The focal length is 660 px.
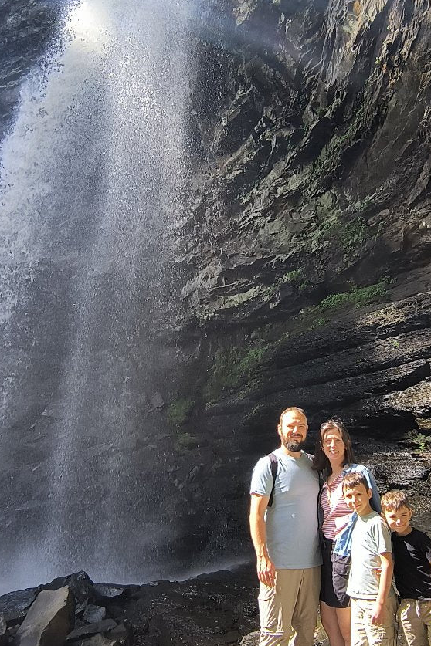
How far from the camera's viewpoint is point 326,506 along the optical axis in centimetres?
499

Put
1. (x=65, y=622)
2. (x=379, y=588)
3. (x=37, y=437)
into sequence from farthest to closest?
(x=37, y=437) → (x=65, y=622) → (x=379, y=588)

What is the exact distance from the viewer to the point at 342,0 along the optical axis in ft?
35.9

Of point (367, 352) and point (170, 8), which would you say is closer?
point (367, 352)

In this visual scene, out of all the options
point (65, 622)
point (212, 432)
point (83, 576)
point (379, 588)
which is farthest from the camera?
point (212, 432)

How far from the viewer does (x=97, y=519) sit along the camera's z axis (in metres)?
14.0

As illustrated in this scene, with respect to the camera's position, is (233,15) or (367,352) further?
(233,15)

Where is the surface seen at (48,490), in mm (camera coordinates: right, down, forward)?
(-3425, 3421, 14653)

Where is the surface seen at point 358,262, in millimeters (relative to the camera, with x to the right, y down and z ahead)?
(2326, -981, 10557)

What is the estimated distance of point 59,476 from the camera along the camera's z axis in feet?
48.0

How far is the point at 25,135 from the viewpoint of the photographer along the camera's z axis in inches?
755

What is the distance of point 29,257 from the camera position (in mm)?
17201

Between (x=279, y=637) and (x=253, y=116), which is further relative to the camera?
(x=253, y=116)

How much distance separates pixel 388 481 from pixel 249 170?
24.3 ft

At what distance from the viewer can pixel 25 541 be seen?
14.4m

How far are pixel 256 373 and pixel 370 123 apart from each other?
15.7 ft

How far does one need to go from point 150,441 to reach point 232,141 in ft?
21.8

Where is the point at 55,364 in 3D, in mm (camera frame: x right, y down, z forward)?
(-3609, 901, 15799)

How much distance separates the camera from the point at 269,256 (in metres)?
12.4

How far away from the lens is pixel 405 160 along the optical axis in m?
9.65

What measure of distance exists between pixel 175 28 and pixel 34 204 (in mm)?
5927

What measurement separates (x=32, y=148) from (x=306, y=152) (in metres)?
9.69

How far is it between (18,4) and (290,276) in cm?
1431
